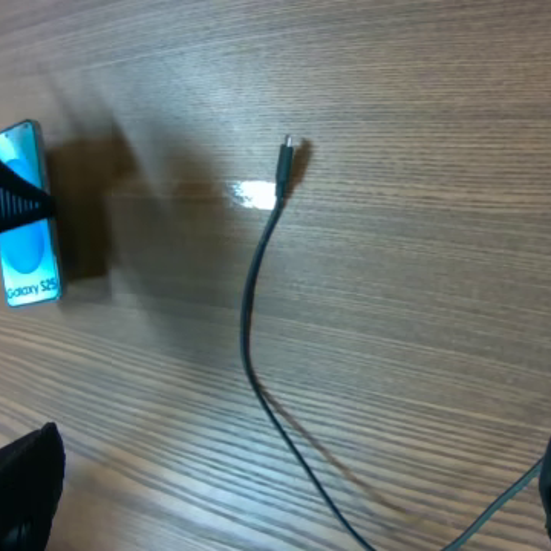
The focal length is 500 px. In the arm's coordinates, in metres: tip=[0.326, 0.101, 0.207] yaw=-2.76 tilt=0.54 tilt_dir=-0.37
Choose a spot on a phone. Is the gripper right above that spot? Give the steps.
Phone: pixel (26, 244)
Spot straight below the gripper: (453, 310)
Gap right in the image ≈ -0.323 m
Gap up in the image ≈ 0.039 m
Image right, in the arm's axes = (cos(yaw), sin(yaw)) = (cos(-2.76), sin(-2.76)) = (-0.928, -0.372)
Image up, in the arm's axes = (-sin(yaw), cos(yaw)) = (0.372, -0.928)
Move = gap right × image right + gap up × image up = -0.323 × (-0.928, -0.372) + 0.039 × (0.372, -0.928) = (0.314, 0.084) m
New position = tip + move = (0.326, 0.101) + (0.314, 0.084) = (0.640, 0.185) m
Distance to move = √(0.314² + 0.084²) = 0.325 m
Lined up (within 0.02 m)? 0.325 ≥ 0.02, so no
